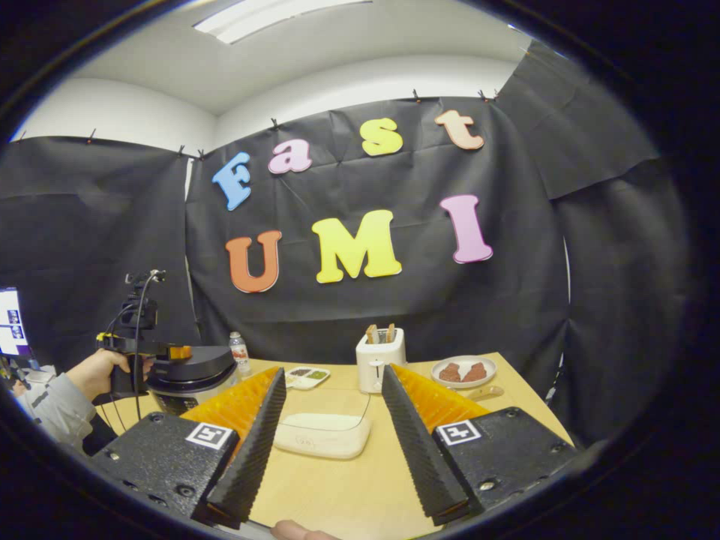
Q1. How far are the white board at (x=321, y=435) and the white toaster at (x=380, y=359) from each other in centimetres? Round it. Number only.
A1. 30

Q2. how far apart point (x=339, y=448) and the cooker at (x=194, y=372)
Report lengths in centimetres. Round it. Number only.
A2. 33

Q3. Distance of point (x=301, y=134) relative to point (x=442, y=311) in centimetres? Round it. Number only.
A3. 116

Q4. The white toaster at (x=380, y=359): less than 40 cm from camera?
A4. no

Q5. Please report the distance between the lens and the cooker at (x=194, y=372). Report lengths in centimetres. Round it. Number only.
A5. 36

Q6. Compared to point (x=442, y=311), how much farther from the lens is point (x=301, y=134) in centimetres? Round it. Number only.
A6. 18

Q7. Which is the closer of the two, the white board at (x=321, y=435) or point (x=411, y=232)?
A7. white board at (x=321, y=435)

